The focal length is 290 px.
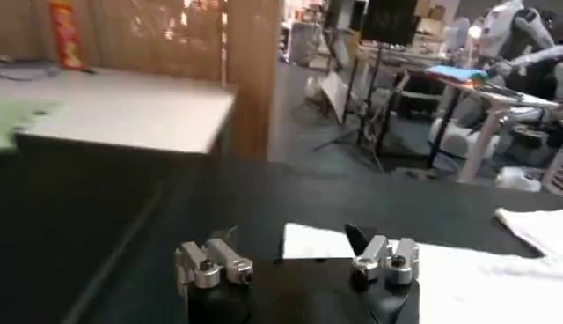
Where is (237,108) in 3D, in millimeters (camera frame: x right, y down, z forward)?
(-155, -200, 1088)

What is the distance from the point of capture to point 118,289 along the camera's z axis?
29.2 centimetres

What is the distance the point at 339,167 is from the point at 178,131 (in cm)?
185.3

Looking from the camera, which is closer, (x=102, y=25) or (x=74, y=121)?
(x=74, y=121)

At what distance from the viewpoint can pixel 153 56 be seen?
1116 millimetres

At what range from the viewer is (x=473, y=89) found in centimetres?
157.0

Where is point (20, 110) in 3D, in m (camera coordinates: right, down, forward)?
(-0.570, -0.114, 0.636)

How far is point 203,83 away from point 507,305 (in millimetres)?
1010

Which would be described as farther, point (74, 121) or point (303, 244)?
point (74, 121)

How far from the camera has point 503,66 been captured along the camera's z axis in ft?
7.769

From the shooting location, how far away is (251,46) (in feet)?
3.160

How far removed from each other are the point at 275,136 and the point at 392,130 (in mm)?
1468

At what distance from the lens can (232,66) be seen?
3.495 feet

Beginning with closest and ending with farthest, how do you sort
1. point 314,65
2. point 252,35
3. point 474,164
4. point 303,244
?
point 303,244
point 252,35
point 474,164
point 314,65

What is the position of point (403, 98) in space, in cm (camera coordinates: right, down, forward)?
(171.8, -88.7, 401.1)

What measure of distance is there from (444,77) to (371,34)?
0.611 metres

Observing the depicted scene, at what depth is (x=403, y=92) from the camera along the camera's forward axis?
3.973 meters

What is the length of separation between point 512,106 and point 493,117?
0.665ft

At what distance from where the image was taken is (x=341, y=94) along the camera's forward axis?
11.147 ft

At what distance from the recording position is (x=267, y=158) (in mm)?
1058

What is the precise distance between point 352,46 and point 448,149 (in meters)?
1.992

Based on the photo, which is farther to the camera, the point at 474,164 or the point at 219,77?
the point at 474,164

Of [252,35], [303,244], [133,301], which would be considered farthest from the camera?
[252,35]
